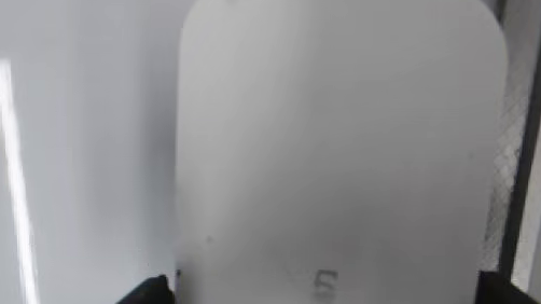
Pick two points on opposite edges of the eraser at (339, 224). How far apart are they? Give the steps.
Real size ≈ 6.3 cm
Opposite edges: (178, 220), (485, 228)
Size in the image = √((485 - 178)² + (228 - 220)²) = 307 px
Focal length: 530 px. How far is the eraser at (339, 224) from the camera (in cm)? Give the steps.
Depth = focal length × real size / size in the image = 530 × 6.3 / 307 = 10.9 cm
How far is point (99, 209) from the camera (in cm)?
14.6
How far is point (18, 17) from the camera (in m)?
0.135
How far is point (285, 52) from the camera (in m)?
0.103
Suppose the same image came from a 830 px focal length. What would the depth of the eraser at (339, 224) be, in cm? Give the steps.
Depth = focal length × real size / size in the image = 830 × 6.3 / 307 = 17.0 cm
